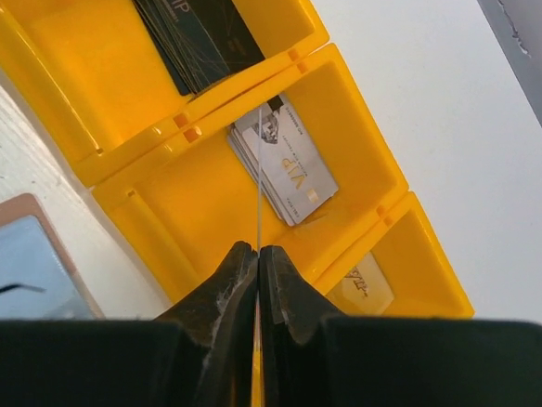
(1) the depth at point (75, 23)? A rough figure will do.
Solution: It's 10 in away.
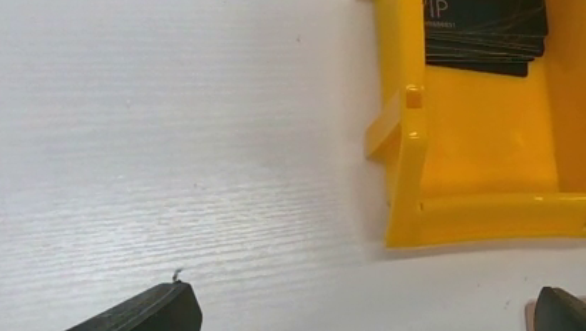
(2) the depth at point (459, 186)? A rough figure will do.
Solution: It's 12 in away.
